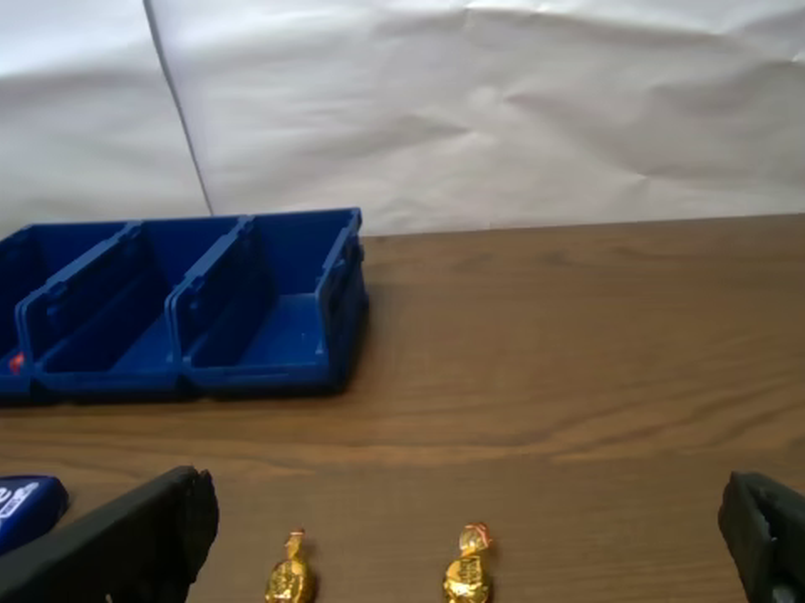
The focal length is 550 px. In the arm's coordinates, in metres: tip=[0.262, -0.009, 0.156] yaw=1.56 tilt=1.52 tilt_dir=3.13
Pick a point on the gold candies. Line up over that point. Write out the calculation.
Gold candies: pixel (467, 566)
Going straight down, the gripper lands: below the picture
Offset right in the picture ~ -0.014 m
Offset up in the picture ~ 0.085 m
Picture right, in the arm's axes = (cos(yaw), sin(yaw)) = (cos(1.56), sin(1.56)) = (0.011, 1.000)
Picture up, in the arm's axes = (-sin(yaw), cos(yaw)) = (-1.000, 0.011)
Move = offset right * picture right + offset up * picture up = -0.014 * (0.011, 1.000) + 0.085 * (-1.000, 0.011) = (-0.085, -0.013) m
New position = tip + move = (0.262, -0.009) + (-0.085, -0.013) = (0.177, -0.022) m
Length of the move = sqrt((-0.085)**2 + (-0.013)**2) = 0.086 m
Lined up before moving (within 0.02 m)? 0.086 >= 0.02, so no
